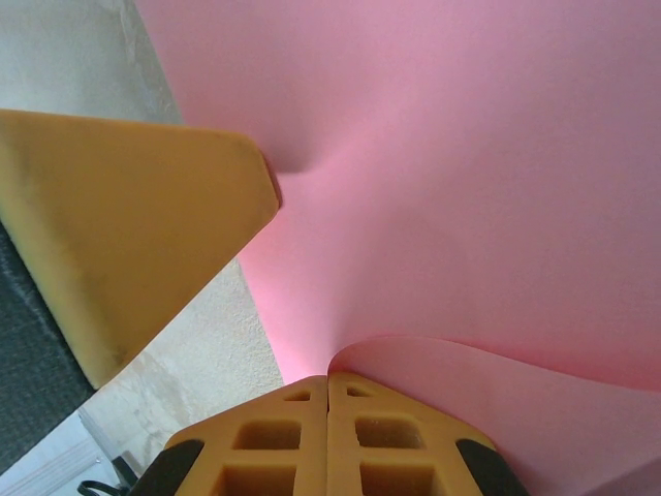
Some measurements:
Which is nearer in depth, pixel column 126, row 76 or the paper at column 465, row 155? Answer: The paper at column 465, row 155
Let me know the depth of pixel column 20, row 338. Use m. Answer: 0.047m
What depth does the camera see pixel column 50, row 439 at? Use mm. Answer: 604mm
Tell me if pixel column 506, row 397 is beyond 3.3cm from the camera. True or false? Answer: True
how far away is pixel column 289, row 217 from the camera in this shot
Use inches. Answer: 3.4in
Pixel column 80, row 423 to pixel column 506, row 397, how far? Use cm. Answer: 75.0cm
